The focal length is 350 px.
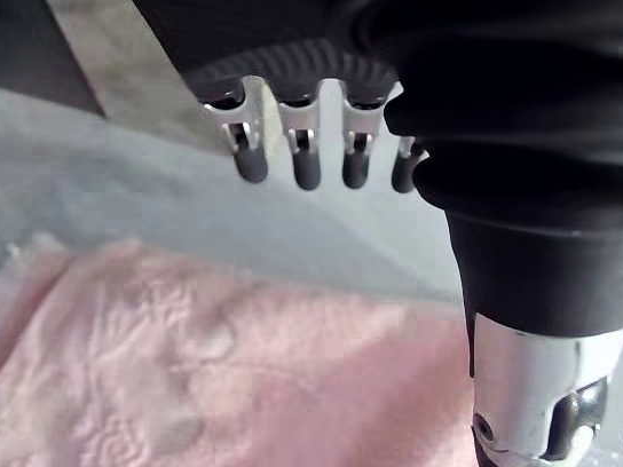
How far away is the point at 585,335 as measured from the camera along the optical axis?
58 mm

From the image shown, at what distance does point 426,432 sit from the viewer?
159 mm

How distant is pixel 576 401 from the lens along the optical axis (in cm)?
6.6

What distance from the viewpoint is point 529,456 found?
75 millimetres

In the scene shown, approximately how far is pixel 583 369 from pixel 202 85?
11.2 centimetres

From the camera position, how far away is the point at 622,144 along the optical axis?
42 mm

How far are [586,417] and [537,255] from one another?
4.5 cm

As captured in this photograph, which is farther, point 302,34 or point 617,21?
point 302,34

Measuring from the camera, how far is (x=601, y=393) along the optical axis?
0.068m

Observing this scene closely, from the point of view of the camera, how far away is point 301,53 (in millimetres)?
78

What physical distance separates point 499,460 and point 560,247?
0.201 ft

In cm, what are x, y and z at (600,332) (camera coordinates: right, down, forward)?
(5.2, 1.8, 5.8)

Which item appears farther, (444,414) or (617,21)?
(444,414)

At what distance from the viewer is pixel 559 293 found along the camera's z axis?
56mm

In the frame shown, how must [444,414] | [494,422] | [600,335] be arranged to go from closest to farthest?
[600,335] → [494,422] → [444,414]

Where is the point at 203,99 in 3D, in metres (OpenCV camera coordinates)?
(-0.033, -0.041, 0.113)

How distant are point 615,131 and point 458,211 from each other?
2.4cm

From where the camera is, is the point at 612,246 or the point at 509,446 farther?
the point at 509,446

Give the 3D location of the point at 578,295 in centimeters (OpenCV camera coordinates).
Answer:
(4.5, 1.0, 5.5)

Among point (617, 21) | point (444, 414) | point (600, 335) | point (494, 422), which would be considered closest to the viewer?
point (617, 21)

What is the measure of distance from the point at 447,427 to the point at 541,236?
0.479ft

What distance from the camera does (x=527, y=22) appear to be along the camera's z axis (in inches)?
1.67
